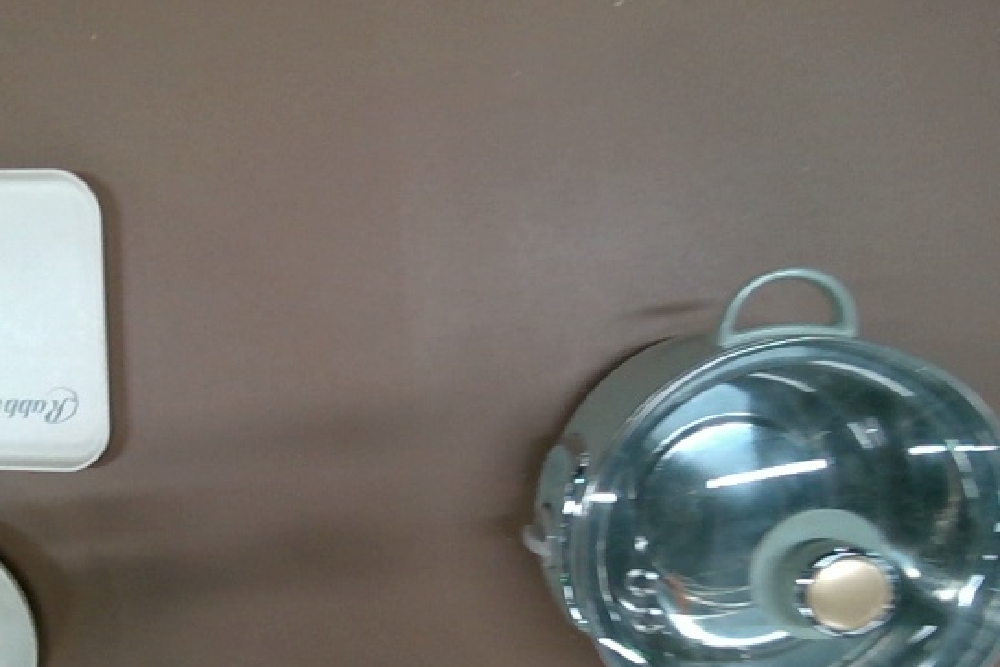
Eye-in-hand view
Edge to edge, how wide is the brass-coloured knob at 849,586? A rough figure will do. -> About 4 cm
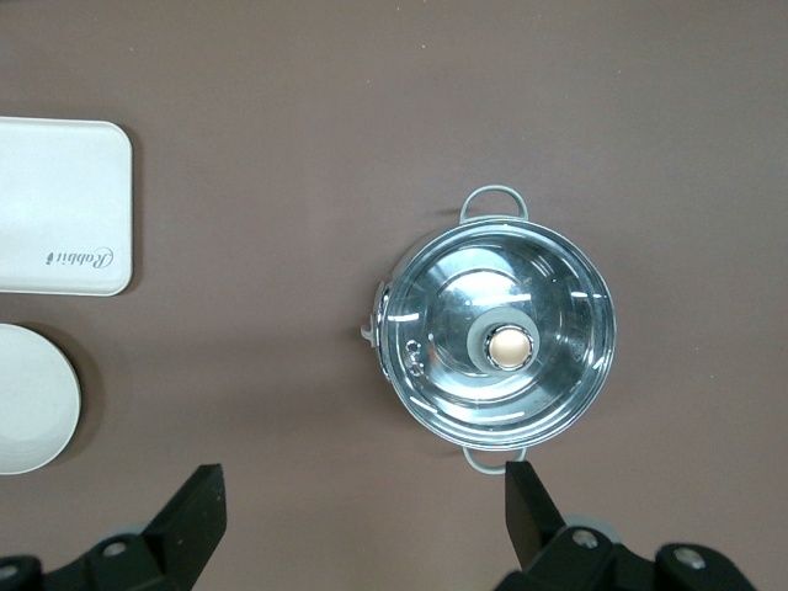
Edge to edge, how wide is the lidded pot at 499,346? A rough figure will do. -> About 25 cm
